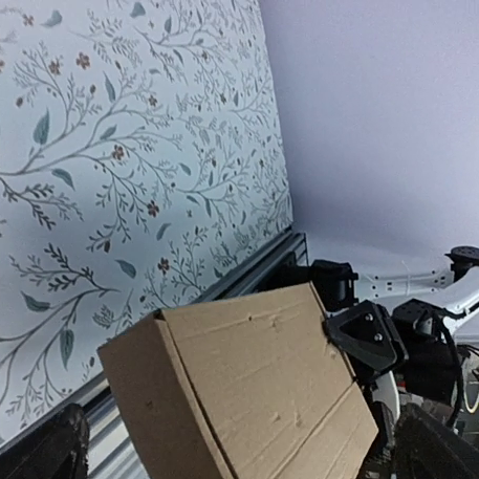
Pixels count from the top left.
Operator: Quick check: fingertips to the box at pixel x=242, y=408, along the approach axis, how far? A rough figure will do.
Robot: 4 cm along the approach axis.
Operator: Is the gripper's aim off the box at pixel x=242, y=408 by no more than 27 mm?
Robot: no
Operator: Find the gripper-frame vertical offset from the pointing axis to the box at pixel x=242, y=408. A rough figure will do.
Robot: Move the gripper 4 cm down.
